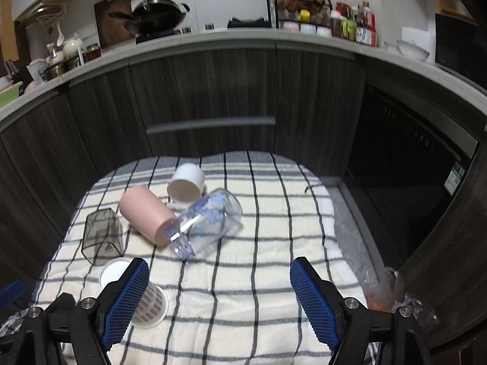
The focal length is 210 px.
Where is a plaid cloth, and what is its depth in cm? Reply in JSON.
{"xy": [236, 344], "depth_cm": 22.8}
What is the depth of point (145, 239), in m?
0.37
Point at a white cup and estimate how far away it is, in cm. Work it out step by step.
Position in the image: (185, 189)
Edge pixels: (178, 202), (197, 165)
Size in the image = √((197 − 178)² + (202 − 165)²) = 42 px
Physical size ≈ 8.3 cm
Depth = focal length × physical size / size in the image = 210 × 8.3 / 42 = 41.5 cm
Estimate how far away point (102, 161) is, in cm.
101.9
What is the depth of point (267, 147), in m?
0.95
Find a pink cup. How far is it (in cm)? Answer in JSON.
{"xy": [141, 207], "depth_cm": 34.1}
